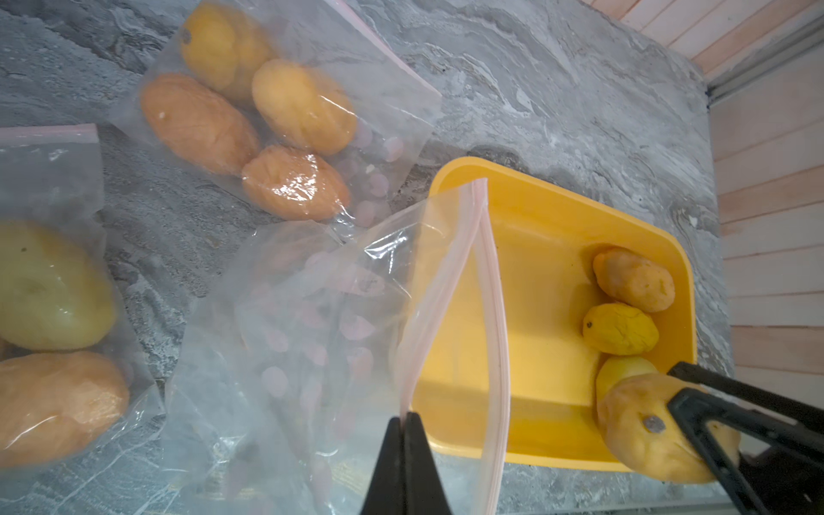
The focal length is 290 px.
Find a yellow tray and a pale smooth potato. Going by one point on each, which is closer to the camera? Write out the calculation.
Yellow tray: pixel (553, 228), depth ≈ 36.3 cm
Pale smooth potato: pixel (195, 122), depth ≈ 22.1 cm
Comparison: 22.1 < 36.3
Closer: pale smooth potato
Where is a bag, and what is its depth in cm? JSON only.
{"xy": [276, 95], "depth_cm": 22.0}
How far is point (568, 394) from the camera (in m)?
0.349
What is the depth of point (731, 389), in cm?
17.9
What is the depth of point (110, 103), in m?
0.253
